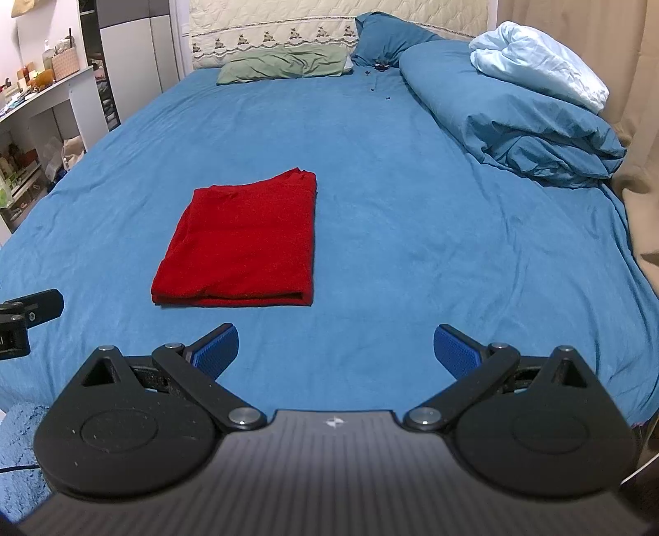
What's the camera's distance to the surface at (318, 66)? A rough figure will do.
=> 1.2m from the camera.
How far away from the viewer does the surface at (260, 29) sit? A rough figure will do.
=> I'd estimate 1.3m.
what depth is the surface at (277, 13) at
A rough figure will do.
=> 1.3m or so.
